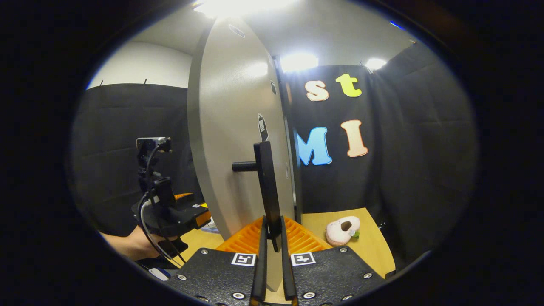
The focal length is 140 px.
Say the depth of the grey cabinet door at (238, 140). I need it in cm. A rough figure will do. 14
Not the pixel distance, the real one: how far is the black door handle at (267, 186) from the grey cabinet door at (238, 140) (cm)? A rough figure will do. 6
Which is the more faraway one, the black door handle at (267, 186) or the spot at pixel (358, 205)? spot at pixel (358, 205)
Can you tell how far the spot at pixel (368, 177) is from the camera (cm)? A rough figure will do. 72
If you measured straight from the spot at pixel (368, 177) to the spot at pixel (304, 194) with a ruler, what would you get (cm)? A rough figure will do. 46
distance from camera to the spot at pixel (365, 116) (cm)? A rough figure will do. 75
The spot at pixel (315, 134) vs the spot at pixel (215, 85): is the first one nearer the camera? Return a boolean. false
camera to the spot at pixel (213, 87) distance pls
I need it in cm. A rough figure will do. 10
